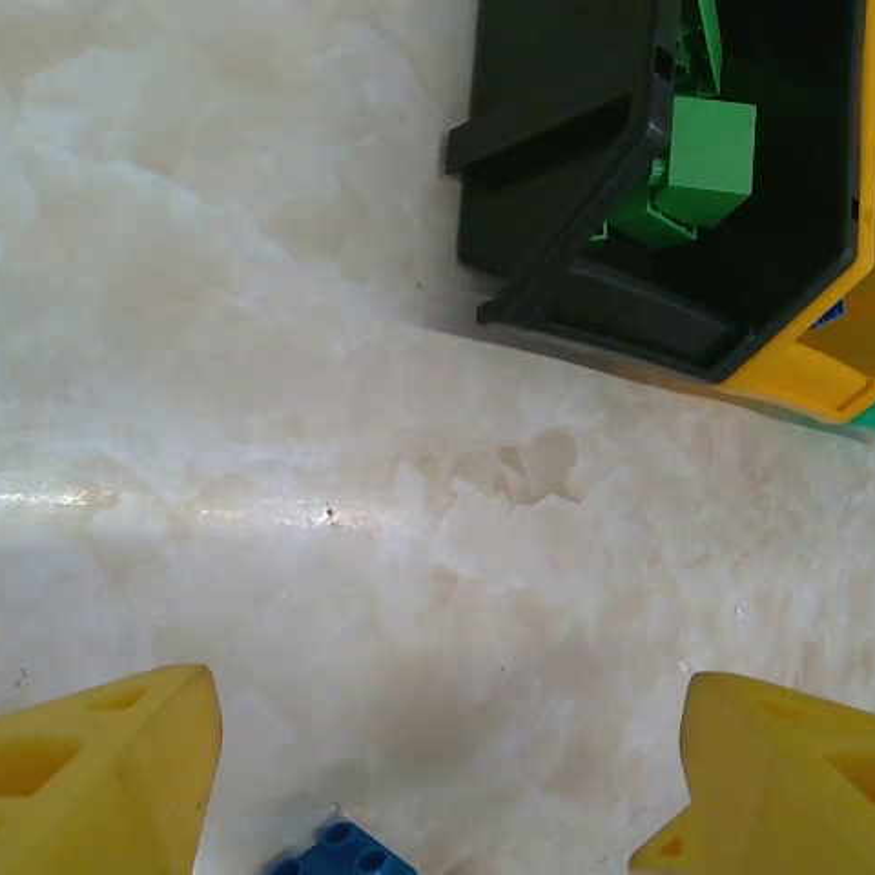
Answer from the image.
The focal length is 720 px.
- In a per-half count of items, which half's total, right or left, does the black bin at (569, 126) add to?
- Right.
- Should a planner that only sees the left half of the picture be able to grasp the black bin at (569, 126)?
- No.
